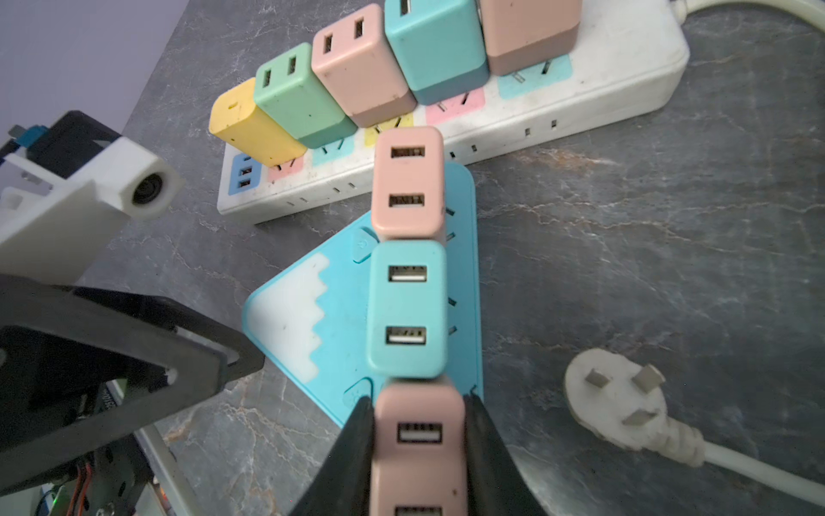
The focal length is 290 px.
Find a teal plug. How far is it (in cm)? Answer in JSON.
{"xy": [408, 269], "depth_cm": 9.7}
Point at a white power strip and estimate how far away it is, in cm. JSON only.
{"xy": [617, 78], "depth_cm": 13.2}
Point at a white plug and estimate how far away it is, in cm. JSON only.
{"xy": [614, 394], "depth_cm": 11.1}
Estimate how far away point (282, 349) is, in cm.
14.5
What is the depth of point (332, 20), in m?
0.27
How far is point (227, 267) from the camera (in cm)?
25.3
